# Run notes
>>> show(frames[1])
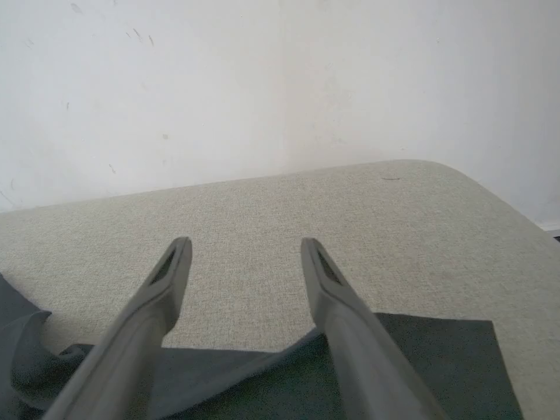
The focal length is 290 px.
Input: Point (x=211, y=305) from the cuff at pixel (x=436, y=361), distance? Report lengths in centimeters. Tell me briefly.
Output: 15.0 cm or so.
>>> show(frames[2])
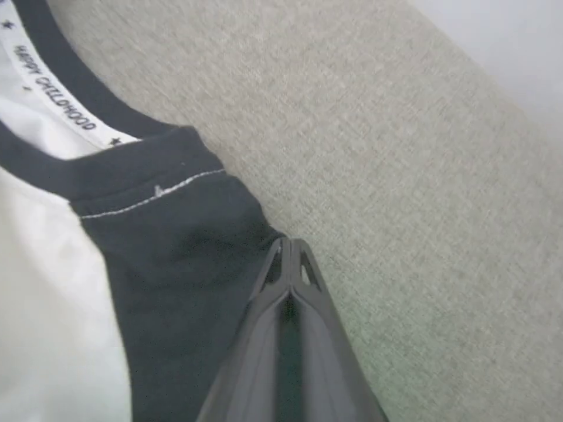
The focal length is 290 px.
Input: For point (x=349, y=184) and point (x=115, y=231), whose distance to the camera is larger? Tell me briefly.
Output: It's point (x=349, y=184).
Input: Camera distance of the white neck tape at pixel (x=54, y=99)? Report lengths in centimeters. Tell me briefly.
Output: 11.8 cm.
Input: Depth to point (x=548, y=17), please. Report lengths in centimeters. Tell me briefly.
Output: Point (x=548, y=17) sits about 20.6 cm away.
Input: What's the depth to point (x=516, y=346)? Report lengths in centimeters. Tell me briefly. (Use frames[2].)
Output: Approximately 14.5 cm.
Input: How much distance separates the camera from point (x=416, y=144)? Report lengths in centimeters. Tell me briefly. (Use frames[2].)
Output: I'd say 16.1 cm.
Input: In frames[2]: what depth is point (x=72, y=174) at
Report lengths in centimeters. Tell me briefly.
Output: Its depth is about 11.1 cm.
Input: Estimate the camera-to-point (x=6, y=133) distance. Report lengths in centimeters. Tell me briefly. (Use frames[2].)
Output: 11.2 cm, roughly.
